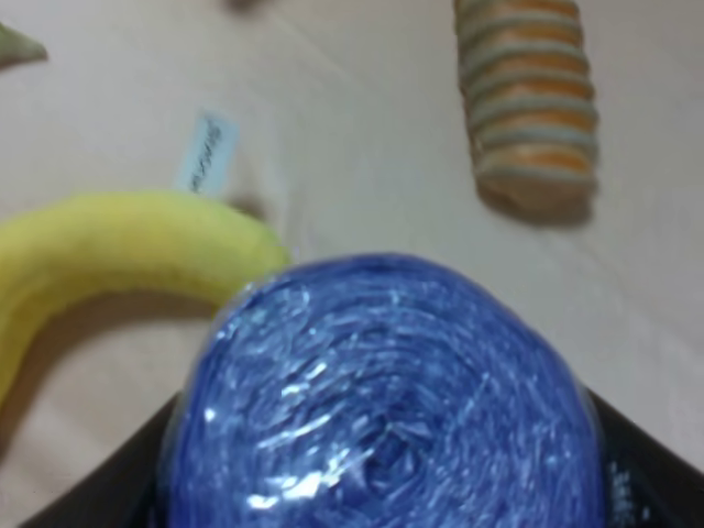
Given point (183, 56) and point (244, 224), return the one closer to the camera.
point (244, 224)
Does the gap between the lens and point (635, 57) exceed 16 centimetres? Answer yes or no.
Yes.
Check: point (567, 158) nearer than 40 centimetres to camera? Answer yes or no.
Yes.
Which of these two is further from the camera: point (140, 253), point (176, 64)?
point (176, 64)
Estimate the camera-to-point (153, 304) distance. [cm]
31.7
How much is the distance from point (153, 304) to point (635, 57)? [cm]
28.7
